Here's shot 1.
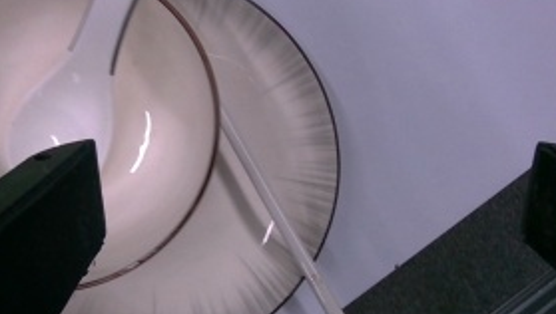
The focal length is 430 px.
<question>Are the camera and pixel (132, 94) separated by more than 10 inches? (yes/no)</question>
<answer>No.</answer>
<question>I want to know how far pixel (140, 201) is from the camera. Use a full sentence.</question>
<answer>Along the camera's viewing axis, pixel (140, 201) is 7.5 inches out.</answer>
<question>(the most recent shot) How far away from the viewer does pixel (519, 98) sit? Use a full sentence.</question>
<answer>From where the picture was taken, pixel (519, 98) is about 9.9 inches away.</answer>
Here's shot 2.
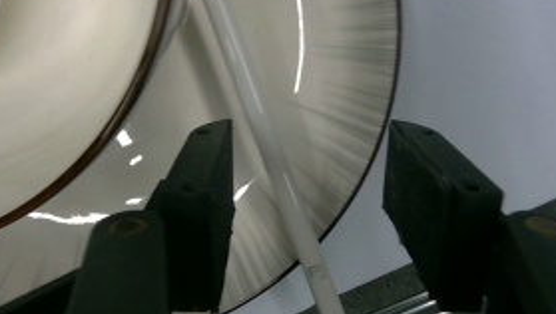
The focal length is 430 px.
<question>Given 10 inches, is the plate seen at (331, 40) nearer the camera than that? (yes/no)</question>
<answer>Yes.</answer>
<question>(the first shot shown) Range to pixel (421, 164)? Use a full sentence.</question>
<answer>The photo places pixel (421, 164) at a depth of 9.6 inches.</answer>
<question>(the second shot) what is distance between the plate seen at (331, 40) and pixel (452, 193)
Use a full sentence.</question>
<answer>distance from the plate seen at (331, 40) to pixel (452, 193) is roughly 2.6 inches</answer>
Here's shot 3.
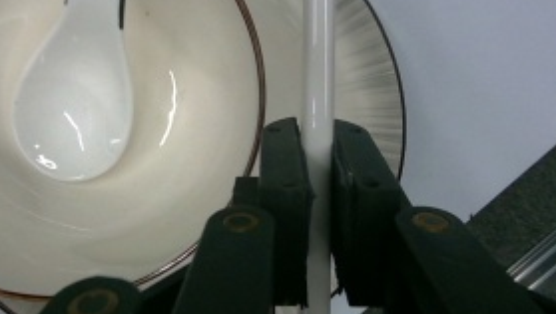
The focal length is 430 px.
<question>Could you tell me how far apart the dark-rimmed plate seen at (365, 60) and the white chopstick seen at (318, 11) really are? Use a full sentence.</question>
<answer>The vector from the dark-rimmed plate seen at (365, 60) to the white chopstick seen at (318, 11) has a length of 3.5 inches.</answer>
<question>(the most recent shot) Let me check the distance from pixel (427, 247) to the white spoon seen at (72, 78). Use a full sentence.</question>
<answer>A string stretched from pixel (427, 247) to the white spoon seen at (72, 78) would measure 5.1 inches.</answer>
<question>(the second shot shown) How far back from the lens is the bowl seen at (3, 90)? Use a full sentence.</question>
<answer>Measured from the camera, the bowl seen at (3, 90) is 4.6 inches away.</answer>
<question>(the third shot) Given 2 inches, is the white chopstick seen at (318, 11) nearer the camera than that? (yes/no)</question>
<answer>No.</answer>
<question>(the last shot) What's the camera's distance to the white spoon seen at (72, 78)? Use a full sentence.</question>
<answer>Looking through the camera, the white spoon seen at (72, 78) is about 5.8 inches away.</answer>
